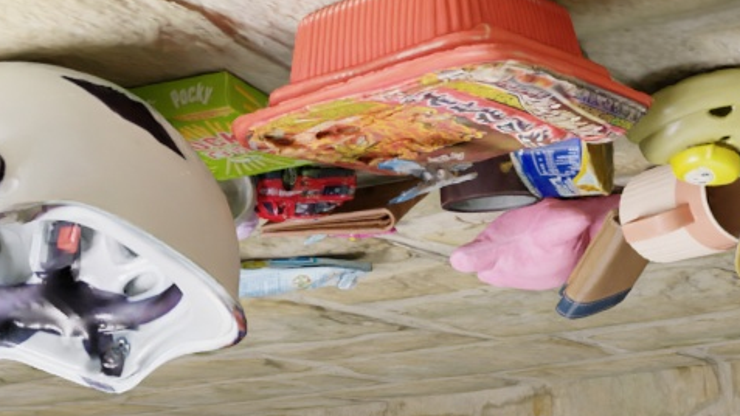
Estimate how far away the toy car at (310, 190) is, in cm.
104.9
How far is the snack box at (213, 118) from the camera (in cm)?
93.4
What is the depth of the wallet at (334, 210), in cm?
112.7
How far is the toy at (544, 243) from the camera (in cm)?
128.0
